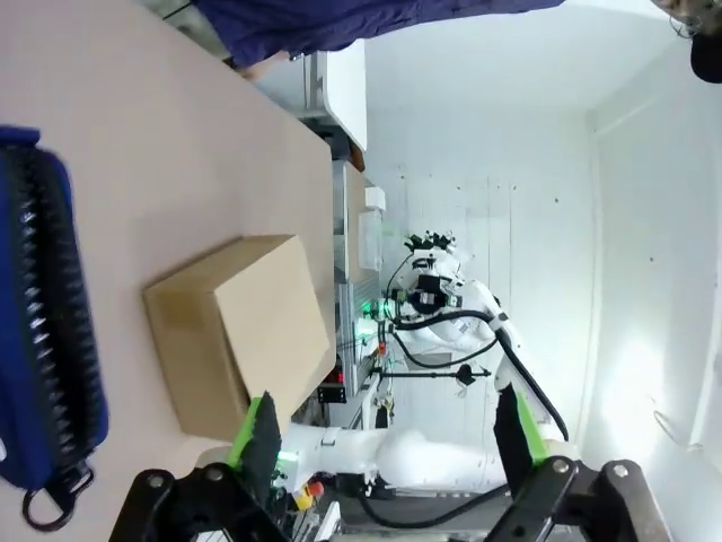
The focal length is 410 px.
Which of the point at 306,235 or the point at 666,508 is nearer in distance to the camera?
the point at 306,235

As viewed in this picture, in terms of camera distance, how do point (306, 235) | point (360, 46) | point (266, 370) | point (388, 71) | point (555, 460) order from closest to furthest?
point (555, 460) < point (266, 370) < point (306, 235) < point (360, 46) < point (388, 71)

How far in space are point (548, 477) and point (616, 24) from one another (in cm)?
239.3

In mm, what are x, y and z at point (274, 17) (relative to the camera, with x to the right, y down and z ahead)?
(-118, -352, 468)

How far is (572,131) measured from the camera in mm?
2990

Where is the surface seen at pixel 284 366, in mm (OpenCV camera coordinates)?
(-98, 113, 504)

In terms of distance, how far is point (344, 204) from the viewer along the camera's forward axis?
1.914 meters

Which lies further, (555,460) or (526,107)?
(526,107)

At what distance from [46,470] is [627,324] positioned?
3250 millimetres

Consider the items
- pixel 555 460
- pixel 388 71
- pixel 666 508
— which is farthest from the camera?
pixel 388 71

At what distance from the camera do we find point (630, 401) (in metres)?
2.455

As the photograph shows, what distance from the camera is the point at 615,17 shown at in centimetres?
148.8

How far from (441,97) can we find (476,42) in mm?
910

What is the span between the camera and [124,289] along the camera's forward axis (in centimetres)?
34.1

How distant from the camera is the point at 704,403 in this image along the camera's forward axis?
5.084 ft

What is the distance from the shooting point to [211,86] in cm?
47.4

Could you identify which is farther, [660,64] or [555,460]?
[660,64]

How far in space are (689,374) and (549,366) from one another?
5.463 ft

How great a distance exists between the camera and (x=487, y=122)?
10.247ft

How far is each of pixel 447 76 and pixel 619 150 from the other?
141.7cm

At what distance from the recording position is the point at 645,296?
2.315m

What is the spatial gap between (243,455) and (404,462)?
2.457ft

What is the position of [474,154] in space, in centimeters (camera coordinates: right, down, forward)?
(93.4, -101.9, 319.8)
